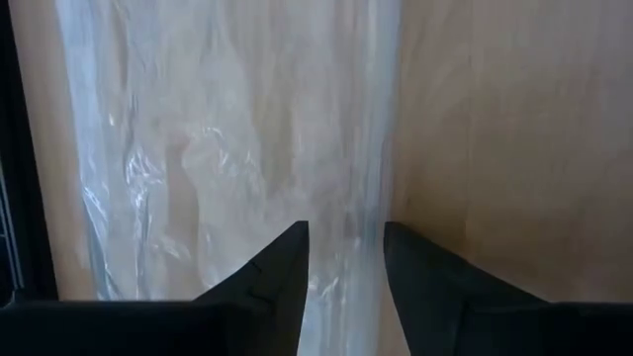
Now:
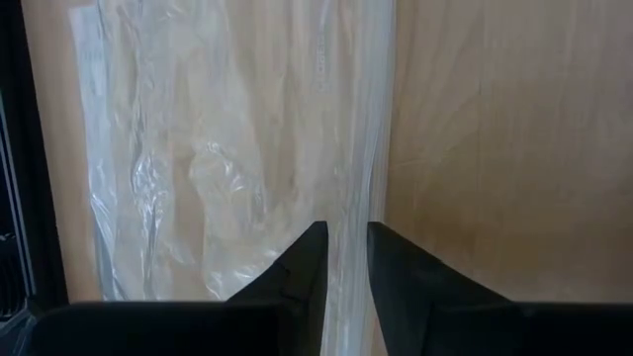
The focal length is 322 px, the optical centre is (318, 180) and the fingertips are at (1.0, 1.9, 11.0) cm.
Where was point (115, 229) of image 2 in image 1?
[107, 222]
